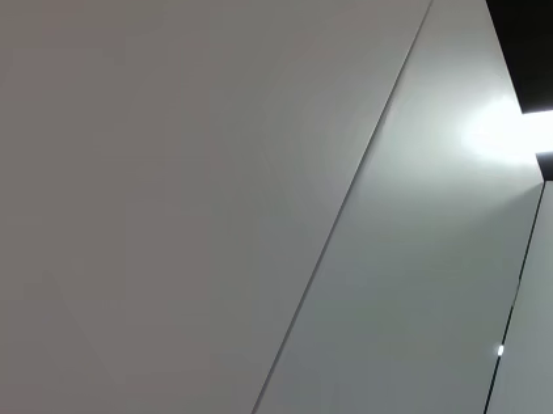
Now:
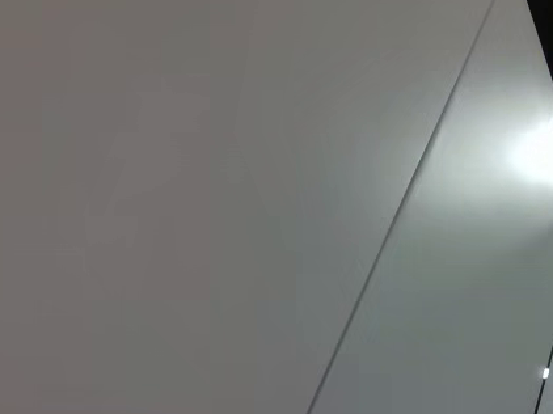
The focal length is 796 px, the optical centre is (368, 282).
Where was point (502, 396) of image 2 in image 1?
[458, 374]
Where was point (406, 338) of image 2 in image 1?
[361, 320]
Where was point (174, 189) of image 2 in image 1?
[115, 171]
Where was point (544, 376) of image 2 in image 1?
[499, 353]
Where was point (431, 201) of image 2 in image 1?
[383, 180]
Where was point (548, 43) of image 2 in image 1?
[499, 21]
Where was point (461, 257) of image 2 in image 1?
[415, 237]
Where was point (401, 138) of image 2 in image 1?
[351, 117]
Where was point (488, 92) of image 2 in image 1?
[438, 70]
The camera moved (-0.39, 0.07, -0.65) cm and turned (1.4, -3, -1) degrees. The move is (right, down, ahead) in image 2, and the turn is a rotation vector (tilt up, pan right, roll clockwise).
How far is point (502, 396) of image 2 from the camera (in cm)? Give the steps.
Same point in image 1: (458, 374)
Lens distortion: small
Without the rotation = (458, 374) rotated by (-1.4, 3, 1) degrees = (499, 396)
Parallax in x = 499 - 502 = -3 px, too small to triangulate
Estimated depth: about 91.5 cm
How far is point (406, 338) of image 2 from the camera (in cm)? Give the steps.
Same point in image 1: (361, 320)
Lens distortion: small
Without the rotation = (361, 320) rotated by (-1.4, 3, 1) degrees = (402, 340)
Parallax in x = 402 - 406 = -4 px, too small to triangulate
Estimated depth: about 70.0 cm
